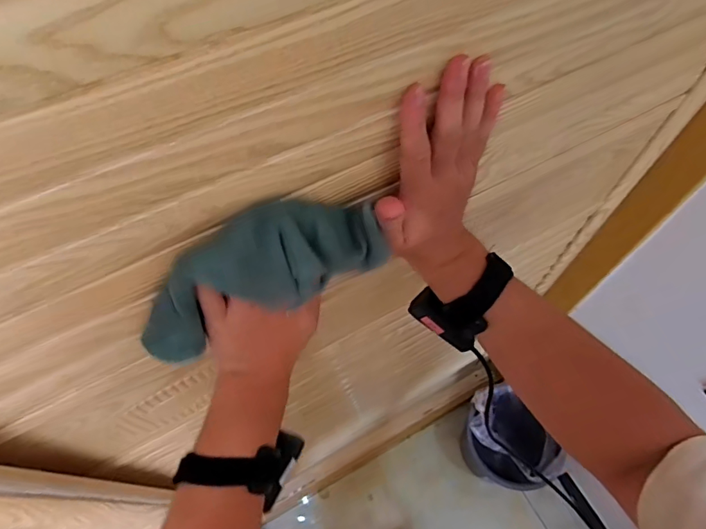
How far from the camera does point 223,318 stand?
1.215 ft

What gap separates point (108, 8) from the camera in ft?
0.576

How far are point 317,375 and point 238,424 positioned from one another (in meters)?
1.049

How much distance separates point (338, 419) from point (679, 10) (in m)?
1.279

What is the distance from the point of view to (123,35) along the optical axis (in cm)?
18.6

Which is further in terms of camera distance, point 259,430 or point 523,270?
point 523,270

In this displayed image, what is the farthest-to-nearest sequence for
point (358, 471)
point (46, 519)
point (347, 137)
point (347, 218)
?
point (358, 471) > point (46, 519) > point (347, 218) > point (347, 137)

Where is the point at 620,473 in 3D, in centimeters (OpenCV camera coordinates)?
(22.1, 17.3, 39.3)

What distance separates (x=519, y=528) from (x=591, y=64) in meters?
1.401

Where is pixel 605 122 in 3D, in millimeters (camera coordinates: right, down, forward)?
(261, -146, 492)

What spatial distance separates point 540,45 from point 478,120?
0.064 m

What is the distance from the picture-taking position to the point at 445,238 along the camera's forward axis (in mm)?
386

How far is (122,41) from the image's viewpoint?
18.8 cm

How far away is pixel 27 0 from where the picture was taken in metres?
0.161

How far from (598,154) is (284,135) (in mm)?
437

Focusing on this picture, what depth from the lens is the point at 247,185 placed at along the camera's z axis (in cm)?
29.1

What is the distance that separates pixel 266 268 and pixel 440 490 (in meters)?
1.363

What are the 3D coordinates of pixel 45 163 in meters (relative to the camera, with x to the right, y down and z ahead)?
(-0.139, -0.046, 0.215)

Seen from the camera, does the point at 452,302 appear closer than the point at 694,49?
Yes

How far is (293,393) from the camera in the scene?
140.1 cm

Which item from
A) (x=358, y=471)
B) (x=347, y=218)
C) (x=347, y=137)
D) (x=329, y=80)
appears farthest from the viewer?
(x=358, y=471)

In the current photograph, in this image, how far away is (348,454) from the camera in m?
1.428
